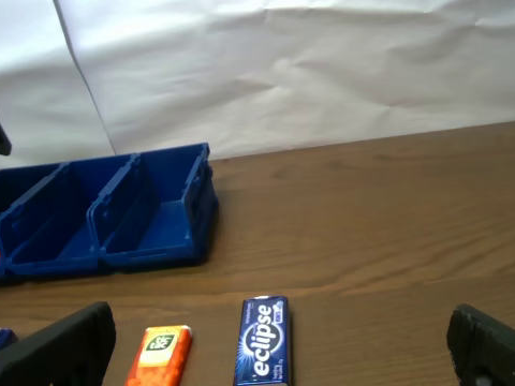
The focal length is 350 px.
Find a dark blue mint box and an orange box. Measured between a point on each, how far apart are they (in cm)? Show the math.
Dark blue mint box: pixel (263, 353), depth ≈ 25.7 cm
Orange box: pixel (156, 370), depth ≈ 26.3 cm
Offset in the image plane ≈ 8.3 cm
Depth offset = 26.3 - 25.7 = 0.6 cm
Straight-line distance = sqrt(offset in the image plane^2 + depth offset^2) = sqrt(8.3^2 + 0.6^2) = 8.3 cm
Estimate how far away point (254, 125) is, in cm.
59.9
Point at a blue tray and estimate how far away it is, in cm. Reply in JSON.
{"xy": [87, 216], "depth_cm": 34.9}
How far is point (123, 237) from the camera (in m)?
0.397
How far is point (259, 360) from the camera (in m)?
0.252
